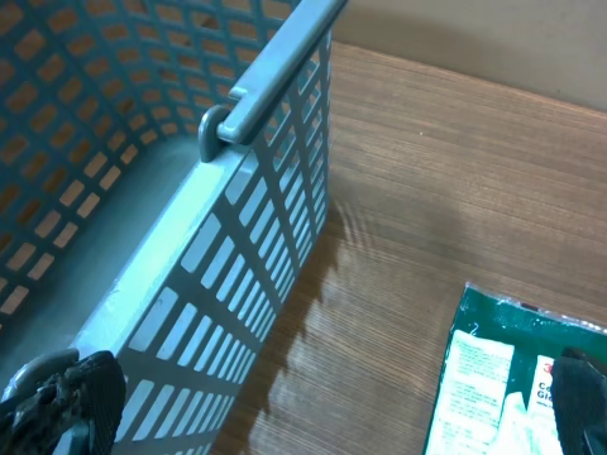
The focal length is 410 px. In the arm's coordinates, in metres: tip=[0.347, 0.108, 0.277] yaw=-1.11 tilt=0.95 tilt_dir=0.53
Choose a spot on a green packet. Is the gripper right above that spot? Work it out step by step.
Green packet: pixel (510, 336)
Where the gripper would land: (369, 428)
Gap right in the image ≈ 0.125 m
Gap up in the image ≈ 0.073 m
Image right, in the arm's axes = (cos(yaw), sin(yaw)) = (cos(-1.11), sin(-1.11)) = (0.445, -0.896)
Image up, in the arm's axes = (-sin(yaw), cos(yaw)) = (0.896, 0.445)
Move = gap right × image right + gap up × image up = 0.125 × (0.445, -0.896) + 0.073 × (0.896, 0.445) = (0.121, -0.080) m
Goal = tip + move = (0.347, 0.108) + (0.121, -0.080) = (0.468, 0.028) m
Length of the move = √(0.121² + (-0.080)²) = 0.145 m
Lined up (within 0.02 m)? 0.145 ≥ 0.02, so no
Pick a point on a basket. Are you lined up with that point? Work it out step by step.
Basket: pixel (130, 214)
Where the gripper would land: (369, 428)
Gap right in the image ≈ -0.246 m
Gap up in the image ≈ 0.202 m
Image right, in the arm's axes = (cos(yaw), sin(yaw)) = (cos(-1.11), sin(-1.11)) = (0.445, -0.896)
Image up, in the arm's axes = (-sin(yaw), cos(yaw)) = (0.896, 0.445)
Move = gap right × image right + gap up × image up = -0.246 × (0.445, -0.896) + 0.202 × (0.896, 0.445) = (0.072, 0.310) m
Goal = tip + move = (0.347, 0.108) + (0.072, 0.310) = (0.419, 0.418) m
Length of the move = √(0.072² + 0.310²) = 0.318 m
Lined up (within 0.02 m)? 0.318 ≥ 0.02, so no
